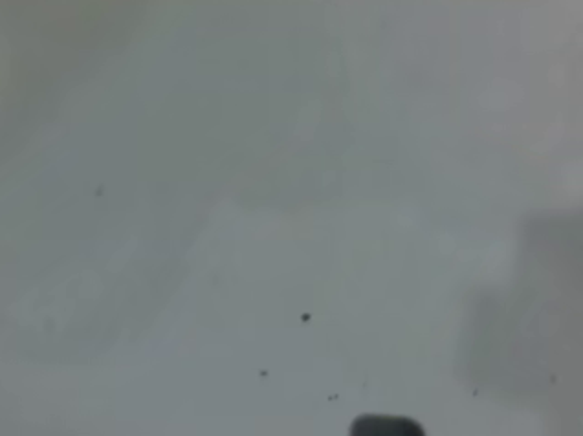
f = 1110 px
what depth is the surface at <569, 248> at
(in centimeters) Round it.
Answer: Roughly 23 centimeters
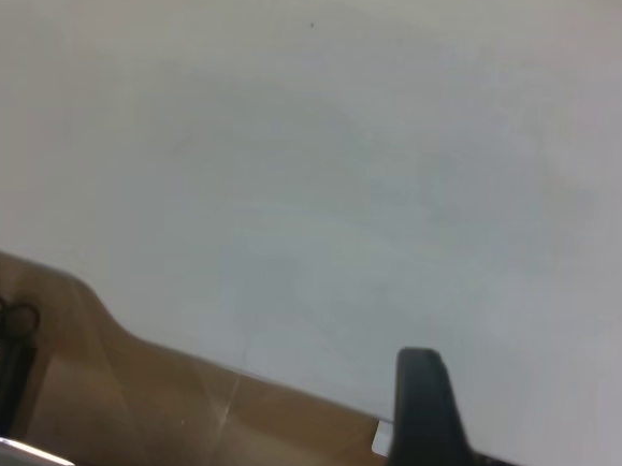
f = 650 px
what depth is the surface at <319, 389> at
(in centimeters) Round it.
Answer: Roughly 40 centimeters
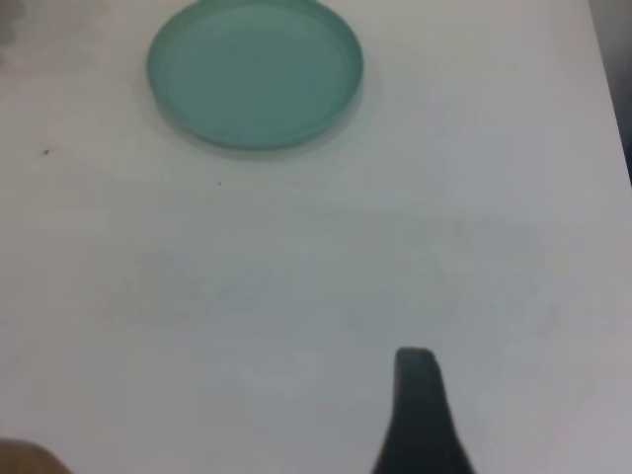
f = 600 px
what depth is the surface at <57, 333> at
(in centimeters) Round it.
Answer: Roughly 45 centimeters
